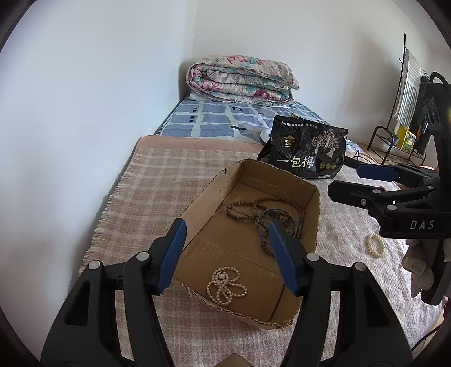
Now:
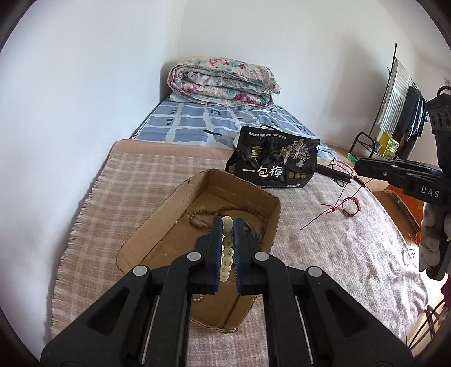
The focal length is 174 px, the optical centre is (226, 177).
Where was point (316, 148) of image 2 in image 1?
[344, 138]
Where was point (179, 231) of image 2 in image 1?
[217, 223]
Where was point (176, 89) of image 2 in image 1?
[196, 88]
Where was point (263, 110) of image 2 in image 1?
[283, 106]
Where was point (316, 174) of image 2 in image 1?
[343, 165]
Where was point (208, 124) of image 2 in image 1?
[232, 120]
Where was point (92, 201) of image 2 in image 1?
[118, 197]
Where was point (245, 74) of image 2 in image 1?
[264, 70]
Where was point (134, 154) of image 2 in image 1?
[161, 149]
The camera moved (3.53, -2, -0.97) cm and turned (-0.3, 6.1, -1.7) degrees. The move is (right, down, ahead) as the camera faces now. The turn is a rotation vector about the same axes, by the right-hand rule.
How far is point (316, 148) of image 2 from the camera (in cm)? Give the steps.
Same point in image 1: (344, 138)
Lens distortion: too large to triangulate
Depth by eye ≈ 42.6 cm
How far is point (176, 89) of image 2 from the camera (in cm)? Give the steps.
Same point in image 1: (196, 88)
Lens distortion: too large to triangulate
Depth by eye ≈ 94.4 cm
